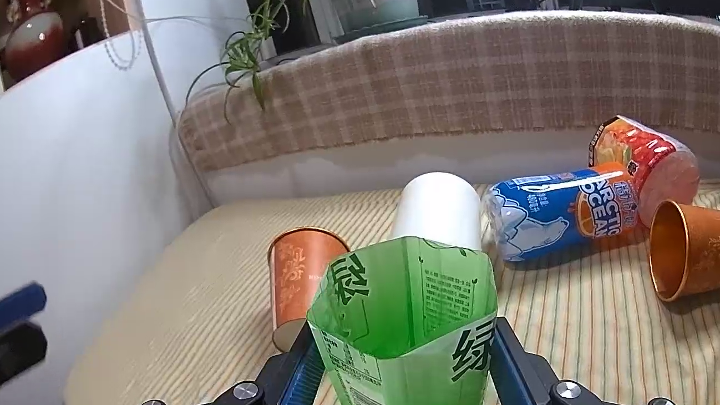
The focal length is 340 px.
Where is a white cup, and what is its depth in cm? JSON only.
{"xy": [439, 206], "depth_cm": 24.3}
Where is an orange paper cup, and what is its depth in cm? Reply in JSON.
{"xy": [700, 248], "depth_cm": 15.4}
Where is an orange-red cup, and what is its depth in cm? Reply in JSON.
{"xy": [300, 253], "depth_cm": 24.3}
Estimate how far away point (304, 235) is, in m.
0.256
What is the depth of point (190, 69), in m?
0.515
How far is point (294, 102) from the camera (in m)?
0.422
